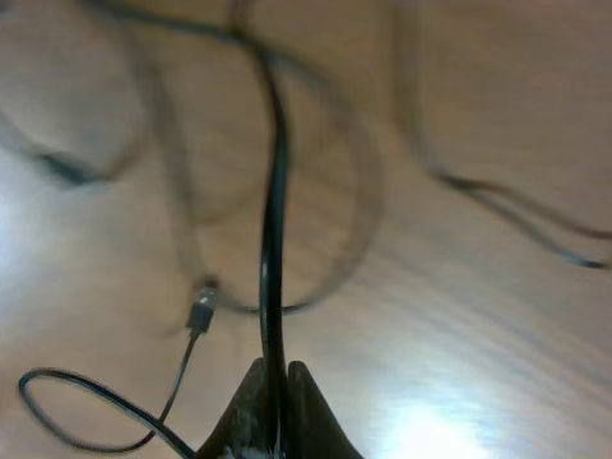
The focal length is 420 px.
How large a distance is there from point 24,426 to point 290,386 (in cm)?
30.9

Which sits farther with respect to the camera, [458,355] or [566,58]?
[458,355]

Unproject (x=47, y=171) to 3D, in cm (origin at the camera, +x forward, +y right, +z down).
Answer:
(24.4, -15.8, -3.6)

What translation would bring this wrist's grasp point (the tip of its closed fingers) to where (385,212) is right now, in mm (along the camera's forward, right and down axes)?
(149, 52, -45)

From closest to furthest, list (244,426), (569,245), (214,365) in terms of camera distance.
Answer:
(244,426) → (569,245) → (214,365)

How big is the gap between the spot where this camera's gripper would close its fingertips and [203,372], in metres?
0.20

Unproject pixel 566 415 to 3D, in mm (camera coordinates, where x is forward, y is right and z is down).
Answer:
(269, 165, 117)

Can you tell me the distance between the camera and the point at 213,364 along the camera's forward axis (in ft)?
0.88

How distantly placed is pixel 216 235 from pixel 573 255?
0.687 ft

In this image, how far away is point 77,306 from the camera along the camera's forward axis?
0.863 feet

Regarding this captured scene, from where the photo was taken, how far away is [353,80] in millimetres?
228

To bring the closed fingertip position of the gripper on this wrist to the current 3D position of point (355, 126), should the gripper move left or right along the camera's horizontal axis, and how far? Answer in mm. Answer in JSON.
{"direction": "right", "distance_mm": 33}

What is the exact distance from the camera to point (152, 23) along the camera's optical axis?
0.735ft

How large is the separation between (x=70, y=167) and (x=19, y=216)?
0.159ft

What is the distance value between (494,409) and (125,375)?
0.24 metres

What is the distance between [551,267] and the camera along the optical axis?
0.814 feet

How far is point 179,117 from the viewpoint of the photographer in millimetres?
235

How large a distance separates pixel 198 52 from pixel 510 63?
0.17 meters

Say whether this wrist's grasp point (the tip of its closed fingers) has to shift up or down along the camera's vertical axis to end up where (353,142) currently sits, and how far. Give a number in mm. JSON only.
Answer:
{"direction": "up", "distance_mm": 84}

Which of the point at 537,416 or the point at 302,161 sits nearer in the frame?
the point at 302,161

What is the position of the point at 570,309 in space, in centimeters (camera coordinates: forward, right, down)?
(25.4, 15.7, 4.7)

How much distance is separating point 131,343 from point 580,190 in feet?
0.94

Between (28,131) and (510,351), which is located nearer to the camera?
(28,131)

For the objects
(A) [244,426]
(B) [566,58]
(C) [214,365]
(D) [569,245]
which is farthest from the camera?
(C) [214,365]

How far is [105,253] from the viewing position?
25.4 centimetres

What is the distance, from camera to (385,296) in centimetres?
25.5

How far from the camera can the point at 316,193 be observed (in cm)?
24.3
